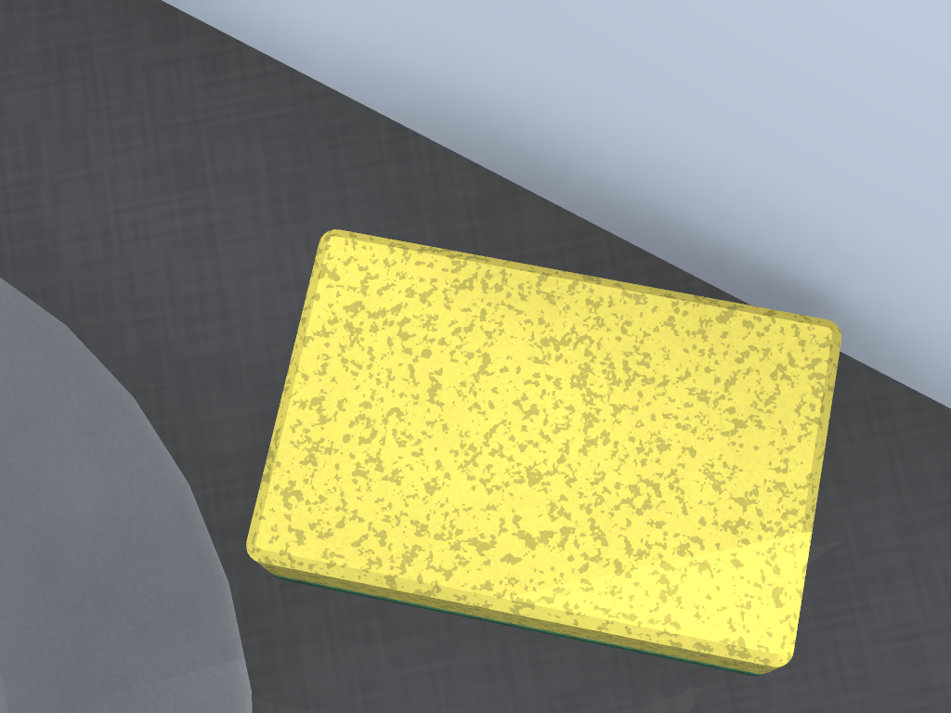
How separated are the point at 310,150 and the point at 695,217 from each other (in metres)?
0.082

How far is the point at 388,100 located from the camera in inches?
12.10

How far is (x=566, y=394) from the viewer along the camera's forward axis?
0.272m

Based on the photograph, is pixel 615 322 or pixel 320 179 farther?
pixel 320 179

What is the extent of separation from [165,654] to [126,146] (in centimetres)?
10.5

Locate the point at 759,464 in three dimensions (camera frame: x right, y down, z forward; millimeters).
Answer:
(48, 18, 268)

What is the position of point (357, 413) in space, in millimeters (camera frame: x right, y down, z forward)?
(-20, 10, 272)

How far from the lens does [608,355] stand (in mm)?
274

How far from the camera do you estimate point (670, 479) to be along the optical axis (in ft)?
0.878

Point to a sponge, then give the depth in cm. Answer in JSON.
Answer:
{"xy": [550, 452], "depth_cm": 26.9}

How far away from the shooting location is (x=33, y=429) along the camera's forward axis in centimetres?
28.7

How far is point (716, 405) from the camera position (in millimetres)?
271

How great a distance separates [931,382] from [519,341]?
3.07 inches

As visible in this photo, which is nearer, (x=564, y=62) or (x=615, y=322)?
(x=564, y=62)

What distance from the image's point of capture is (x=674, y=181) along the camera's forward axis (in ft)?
0.880

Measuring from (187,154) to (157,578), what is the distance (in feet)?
0.291

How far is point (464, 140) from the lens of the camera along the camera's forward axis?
0.305 meters
